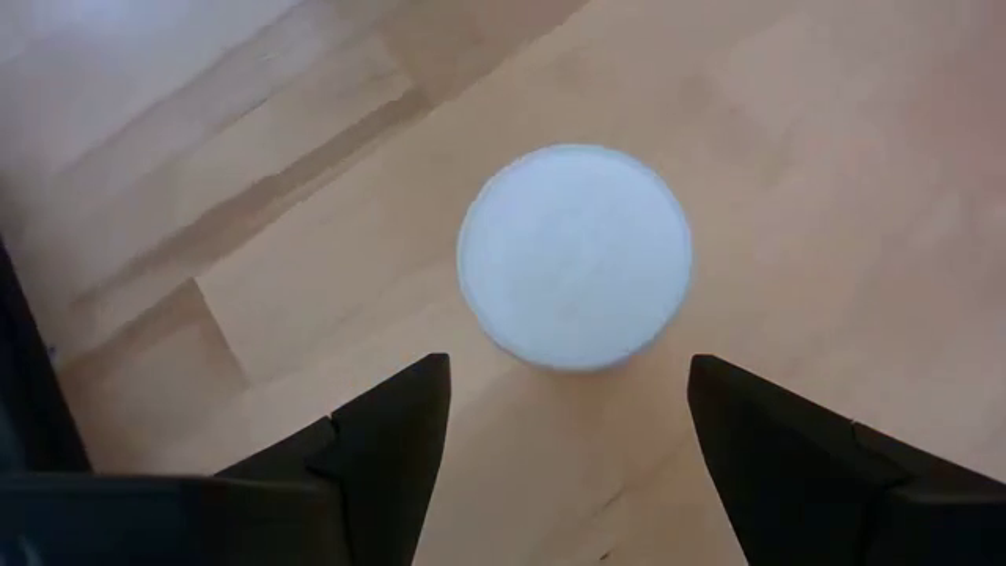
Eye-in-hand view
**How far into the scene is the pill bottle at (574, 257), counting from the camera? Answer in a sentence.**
The depth of the pill bottle at (574, 257) is 4 in.

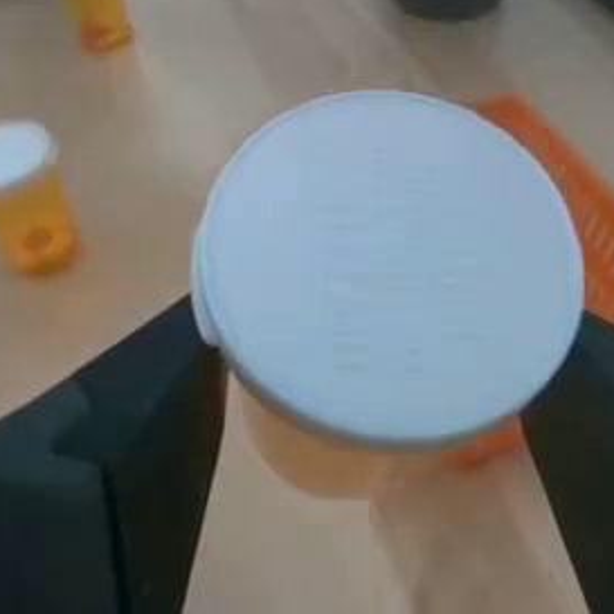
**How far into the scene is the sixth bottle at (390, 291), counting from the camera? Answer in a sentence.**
The depth of the sixth bottle at (390, 291) is 3 in.

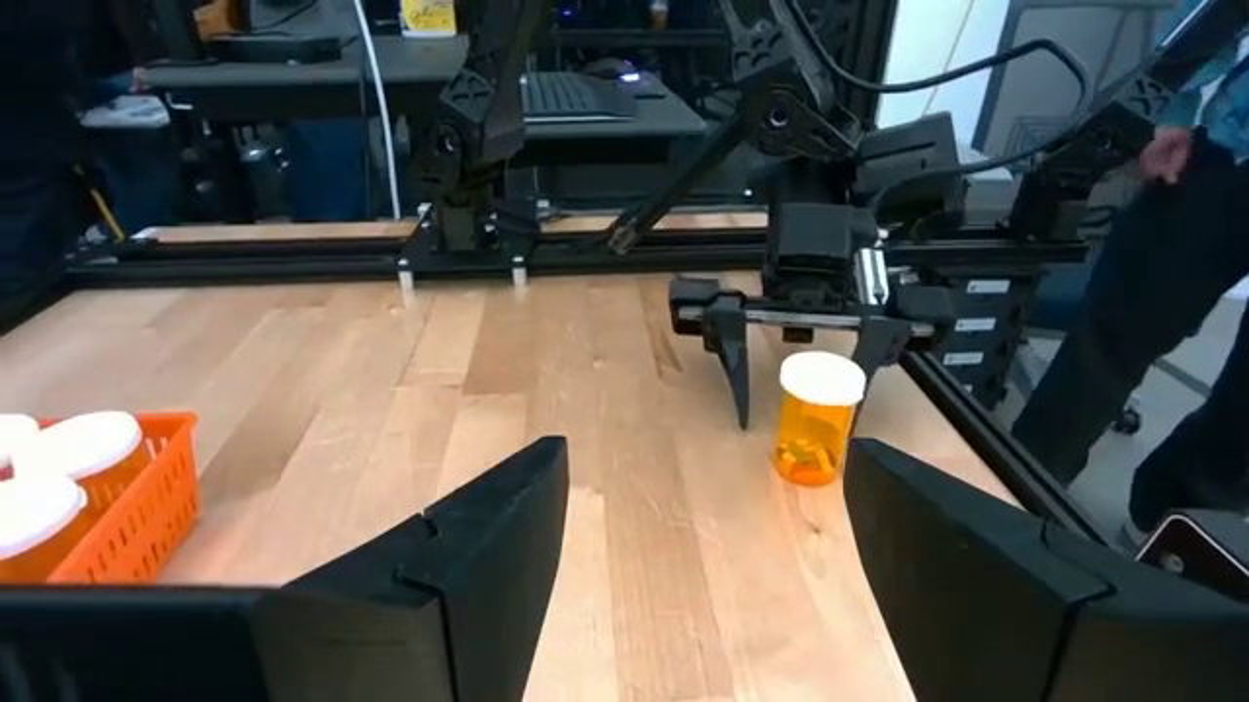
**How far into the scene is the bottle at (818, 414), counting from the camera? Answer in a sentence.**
The depth of the bottle at (818, 414) is 13 in.

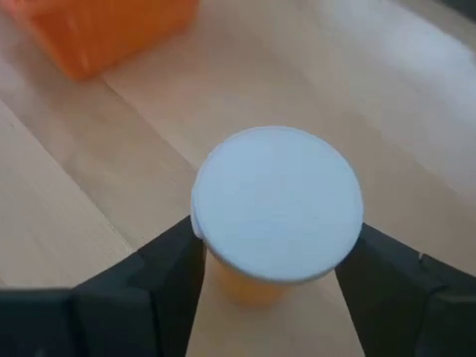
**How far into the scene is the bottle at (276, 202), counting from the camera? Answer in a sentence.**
The depth of the bottle at (276, 202) is 3 in.

